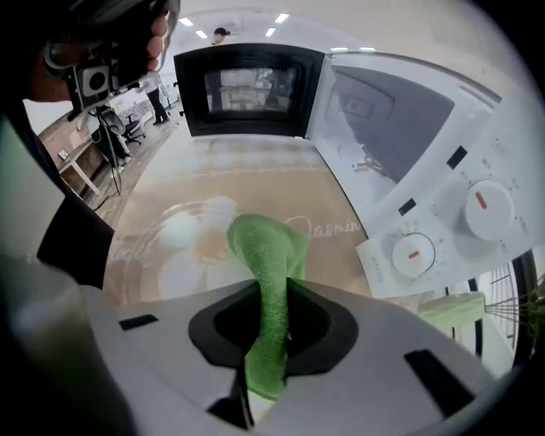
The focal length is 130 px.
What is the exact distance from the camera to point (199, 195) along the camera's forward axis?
21.4 centimetres

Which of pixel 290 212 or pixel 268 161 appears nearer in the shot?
pixel 290 212

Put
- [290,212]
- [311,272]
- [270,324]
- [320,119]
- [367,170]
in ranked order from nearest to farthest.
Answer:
[270,324] < [311,272] < [290,212] < [367,170] < [320,119]

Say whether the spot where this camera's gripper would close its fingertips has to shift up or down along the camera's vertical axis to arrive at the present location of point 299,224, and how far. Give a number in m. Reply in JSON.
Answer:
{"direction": "up", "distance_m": 0.039}

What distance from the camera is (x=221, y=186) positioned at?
23.1cm

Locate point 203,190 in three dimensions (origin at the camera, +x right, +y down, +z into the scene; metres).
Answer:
(-0.135, -0.048, 0.222)

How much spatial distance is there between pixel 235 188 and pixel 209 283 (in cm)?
16.4

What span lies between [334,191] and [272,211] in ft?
0.470

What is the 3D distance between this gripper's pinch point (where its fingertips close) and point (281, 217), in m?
0.112

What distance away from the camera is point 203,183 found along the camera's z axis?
0.231 m

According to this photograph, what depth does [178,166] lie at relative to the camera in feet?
0.841

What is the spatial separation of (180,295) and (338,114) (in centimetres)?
52.3

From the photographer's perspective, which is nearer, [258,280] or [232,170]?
[258,280]

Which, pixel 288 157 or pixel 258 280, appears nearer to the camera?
pixel 258 280

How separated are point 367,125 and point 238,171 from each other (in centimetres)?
41.6

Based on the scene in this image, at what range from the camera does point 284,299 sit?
88mm

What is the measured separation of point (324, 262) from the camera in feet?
0.561

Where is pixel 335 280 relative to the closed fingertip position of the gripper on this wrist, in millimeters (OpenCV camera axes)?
(92, 37, 51)

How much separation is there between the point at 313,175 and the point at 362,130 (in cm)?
26.4

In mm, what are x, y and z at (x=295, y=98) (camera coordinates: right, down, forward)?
(54, -301, 259)

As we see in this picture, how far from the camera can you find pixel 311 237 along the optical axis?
0.191 meters

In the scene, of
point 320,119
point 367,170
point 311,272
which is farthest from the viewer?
point 320,119

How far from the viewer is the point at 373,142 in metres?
0.298

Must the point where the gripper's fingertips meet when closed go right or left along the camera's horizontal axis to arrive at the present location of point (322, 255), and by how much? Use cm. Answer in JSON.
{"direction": "right", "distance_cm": 7.6}

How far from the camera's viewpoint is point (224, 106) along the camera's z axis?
0.266 meters

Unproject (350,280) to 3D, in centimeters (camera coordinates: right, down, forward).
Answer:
(10.9, 9.3, 15.8)

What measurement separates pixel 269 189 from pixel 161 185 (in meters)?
0.235
